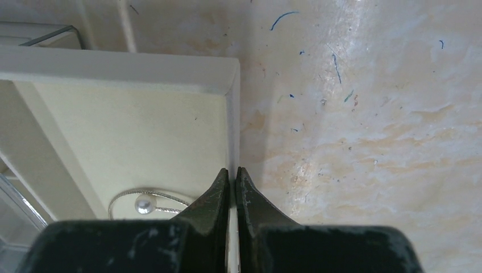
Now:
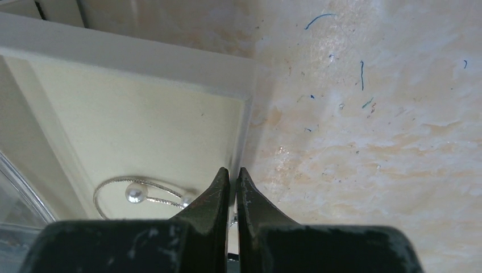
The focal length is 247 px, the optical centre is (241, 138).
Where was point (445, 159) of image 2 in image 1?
[446, 147]
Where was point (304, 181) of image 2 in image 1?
[301, 183]
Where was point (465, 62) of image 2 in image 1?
[441, 42]
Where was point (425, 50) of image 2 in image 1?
[396, 35]
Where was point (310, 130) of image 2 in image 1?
[296, 130]
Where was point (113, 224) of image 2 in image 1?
on the gripper
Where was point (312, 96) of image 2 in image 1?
[291, 96]
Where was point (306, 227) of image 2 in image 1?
on the gripper
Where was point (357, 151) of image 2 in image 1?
[349, 147]
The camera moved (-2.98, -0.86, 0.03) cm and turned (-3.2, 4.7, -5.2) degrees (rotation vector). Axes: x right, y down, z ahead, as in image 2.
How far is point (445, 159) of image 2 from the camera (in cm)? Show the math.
Same point in image 1: (446, 147)
Lens distortion: small
Corrected for the turn = (446, 147) rotated by (3.2, -4.7, 5.2) degrees = (413, 150)
Shift in x = 413 - 445 = -32 px
Pixels from centre = 413 - 241 = 172 px
Depth = (focal length * move right - pixels from centre * move ahead) / shift = (247 * (-2.98) - 172 * 0.03) / (-32) = (-736.06 - 5.16) / (-32) = -741.22 / (-32) = 23.2 cm
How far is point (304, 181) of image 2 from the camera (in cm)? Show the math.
Same point in image 1: (301, 183)
Lens distortion: small
Corrected for the turn = (301, 183) rotated by (3.2, -4.7, 5.2) degrees = (276, 173)
Shift in x = 276 - 304 = -28 px
Pixels from centre = 276 - 241 = 35 px
Depth = (focal length * move right - pixels from centre * move ahead) / shift = (247 * (-2.98) - 35 * 0.03) / (-28) = (-736.06 - 1.05) / (-28) = -737.11 / (-28) = 26.3 cm
